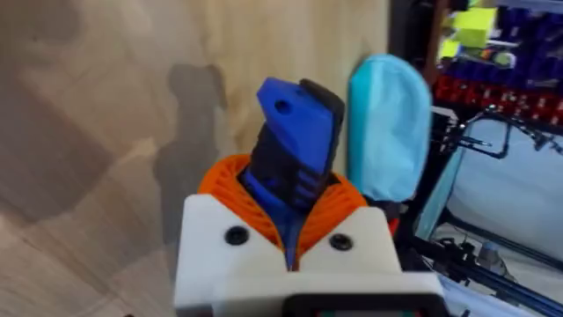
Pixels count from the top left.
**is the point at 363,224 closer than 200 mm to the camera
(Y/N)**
Y

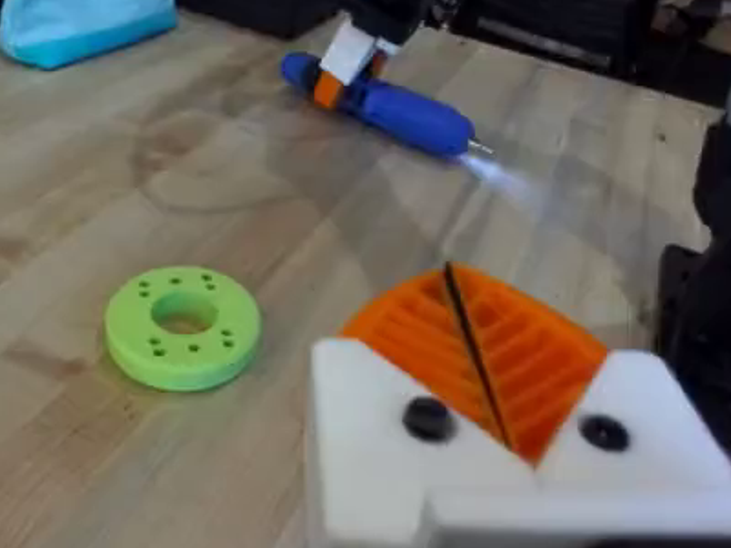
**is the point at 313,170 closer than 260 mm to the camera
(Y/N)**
N

